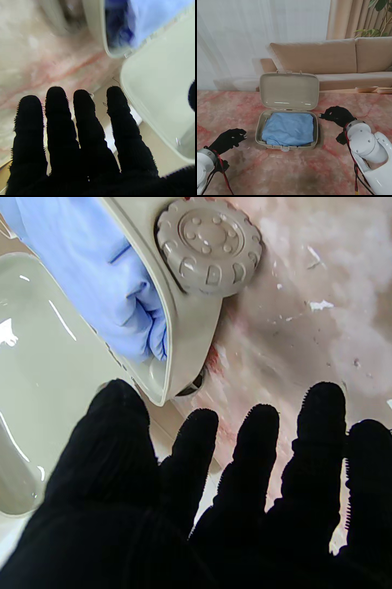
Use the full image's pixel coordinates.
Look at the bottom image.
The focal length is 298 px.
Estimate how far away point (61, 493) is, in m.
0.06
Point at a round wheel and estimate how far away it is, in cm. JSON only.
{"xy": [209, 246], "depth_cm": 15.3}
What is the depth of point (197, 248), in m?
0.15
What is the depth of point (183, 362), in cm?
21.8
